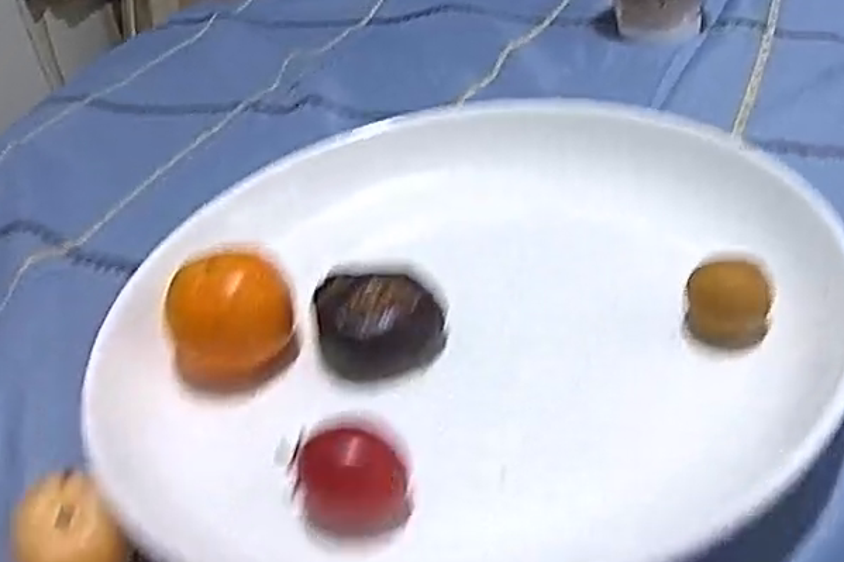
If the small tan fruit at [729, 300] started tipping sideways toward the dark plum, which side of the small tan fruit at [729, 300], left or right as the camera sees it, would need a brace? left
To stack the dark plum on top of the small tan fruit at [729, 300], which way across the picture must the dark plum be moved, left or right? right
